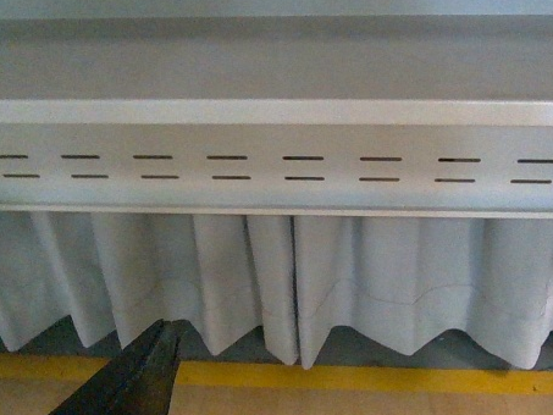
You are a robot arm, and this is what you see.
the depth at the point at (247, 256)?
The camera is 29.4 inches from the point at (247, 256).
Camera distance of the point at (55, 276)?
Roughly 32.3 inches from the viewpoint.
From where the camera sits, does the point at (298, 43) lie nearer than the point at (243, 324)? Reply YES or NO.
YES.
Is it the point at (149, 352) or the point at (516, 283) that's farther from the camera?
I think the point at (516, 283).
Give the 3D distance separating the point at (247, 256) and the point at (516, 283).
~15.8 inches
I want to know how far the point at (77, 309) is from the point at (149, 352).
My estimate is 30.2 inches.
